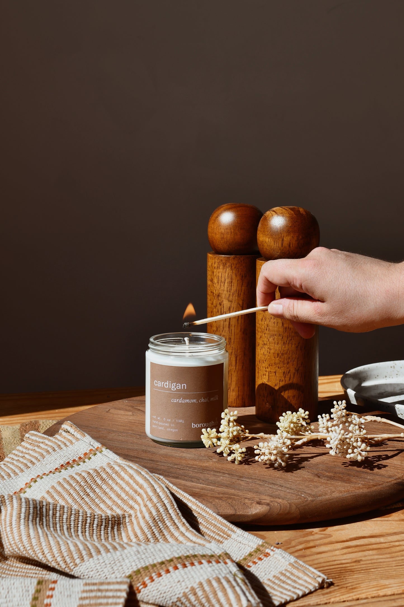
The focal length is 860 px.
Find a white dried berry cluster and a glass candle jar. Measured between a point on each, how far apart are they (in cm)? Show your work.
White dried berry cluster: at (344, 433), depth ≈ 64.5 cm
Glass candle jar: at (184, 387), depth ≈ 65.6 cm
Offset across the image ≈ 12.5 cm
Depth offset = 65.6 - 64.5 = 1.1 cm
Total distance = √(offset across the image² + depth offset²) = √(12.5² + 1.1²) = 12.5 cm
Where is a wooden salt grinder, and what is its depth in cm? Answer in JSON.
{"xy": [277, 334], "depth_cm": 72.5}
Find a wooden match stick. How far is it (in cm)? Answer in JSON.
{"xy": [224, 316], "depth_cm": 70.0}
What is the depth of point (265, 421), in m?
0.736
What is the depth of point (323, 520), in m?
0.596
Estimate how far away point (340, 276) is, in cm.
67.1
